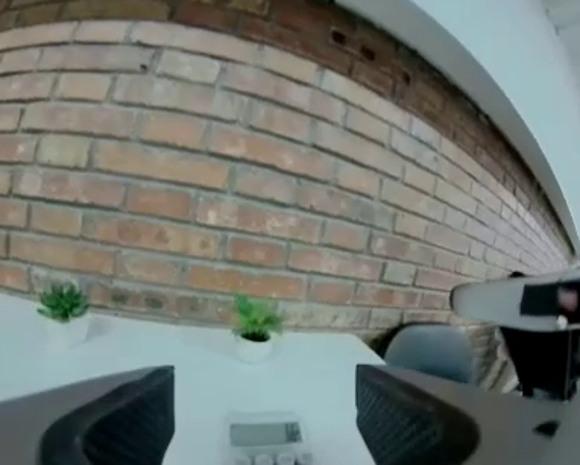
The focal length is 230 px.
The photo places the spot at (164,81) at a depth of 31.5 centimeters.
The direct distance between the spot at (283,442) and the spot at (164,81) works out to 53.4 centimeters.
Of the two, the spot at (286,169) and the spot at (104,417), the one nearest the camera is the spot at (104,417).
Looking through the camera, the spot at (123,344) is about 26.1 centimeters away.
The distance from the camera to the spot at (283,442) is 18.4 centimeters.
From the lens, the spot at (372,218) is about 48.0 centimeters away.
